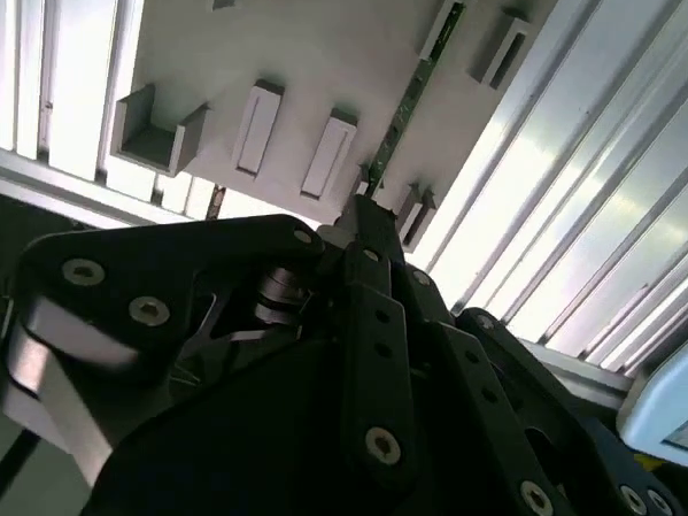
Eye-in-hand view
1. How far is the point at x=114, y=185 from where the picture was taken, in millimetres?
Roughly 312 millimetres.
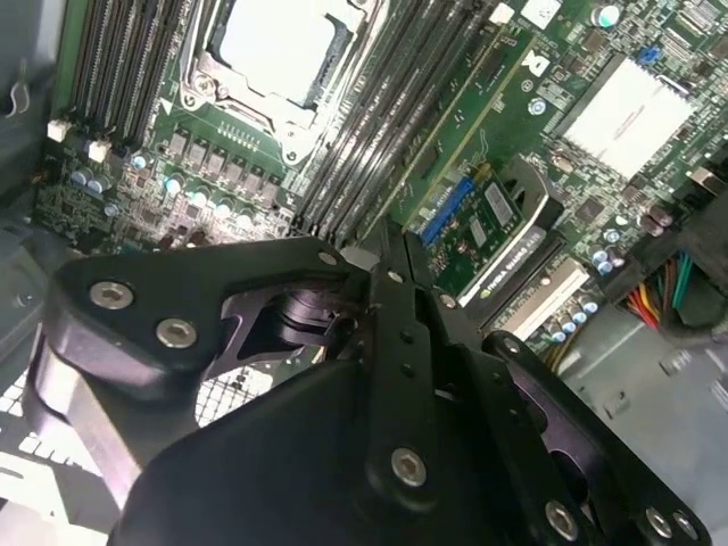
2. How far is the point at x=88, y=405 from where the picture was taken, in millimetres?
Roughly 69 millimetres.
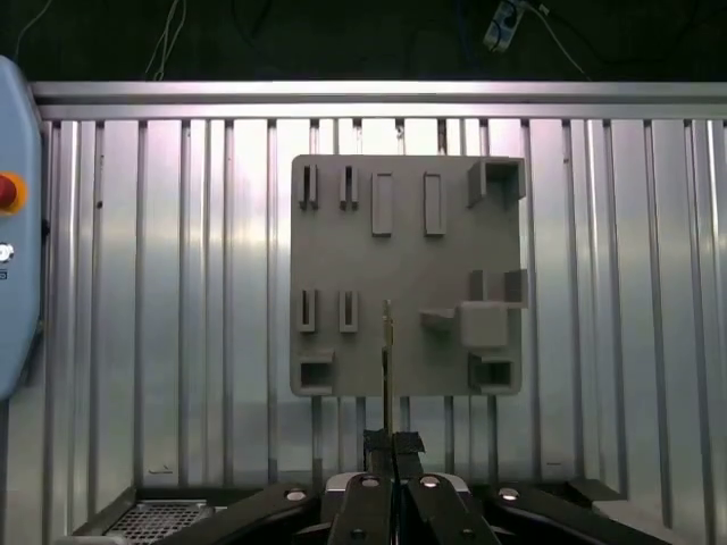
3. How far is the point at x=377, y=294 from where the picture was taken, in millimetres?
Roughly 403 millimetres.
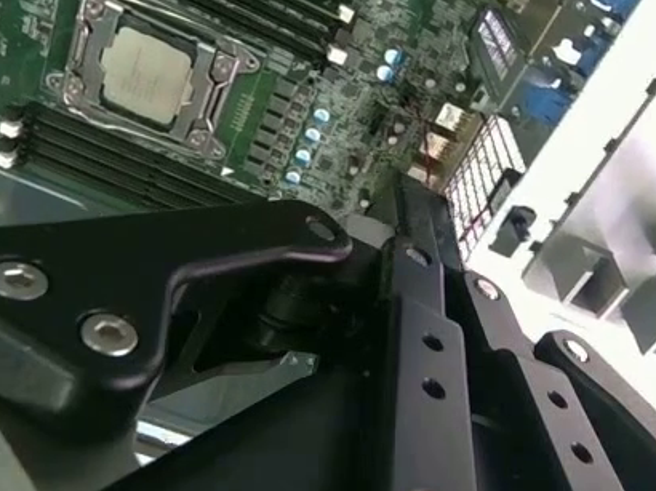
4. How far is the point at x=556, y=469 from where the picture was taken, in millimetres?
Roughly 79 millimetres.
